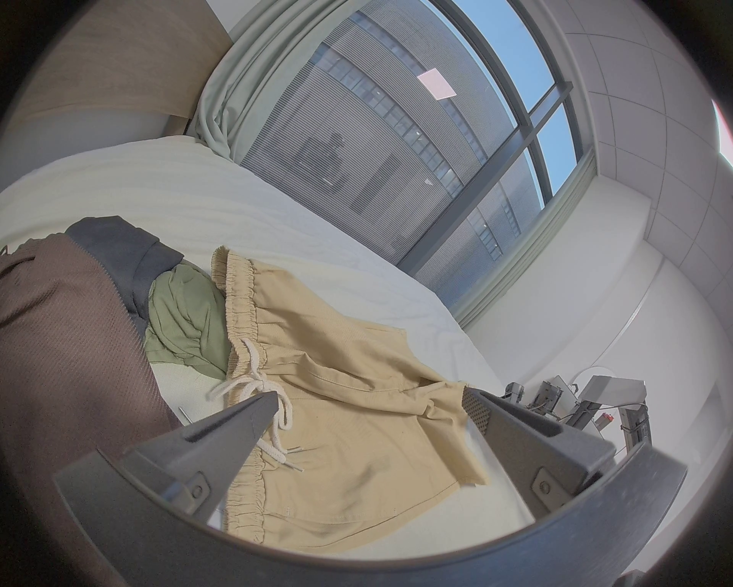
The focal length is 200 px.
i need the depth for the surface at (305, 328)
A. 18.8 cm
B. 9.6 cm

A

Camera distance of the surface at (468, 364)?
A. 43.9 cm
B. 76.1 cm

B

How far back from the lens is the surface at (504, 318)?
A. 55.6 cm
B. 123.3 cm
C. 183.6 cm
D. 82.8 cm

C

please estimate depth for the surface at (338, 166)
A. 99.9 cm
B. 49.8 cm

A

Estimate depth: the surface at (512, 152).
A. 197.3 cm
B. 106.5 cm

B

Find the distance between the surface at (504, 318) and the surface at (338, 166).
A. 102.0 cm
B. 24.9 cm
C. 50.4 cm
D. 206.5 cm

D

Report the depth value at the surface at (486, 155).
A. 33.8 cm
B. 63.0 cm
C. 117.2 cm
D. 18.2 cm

C

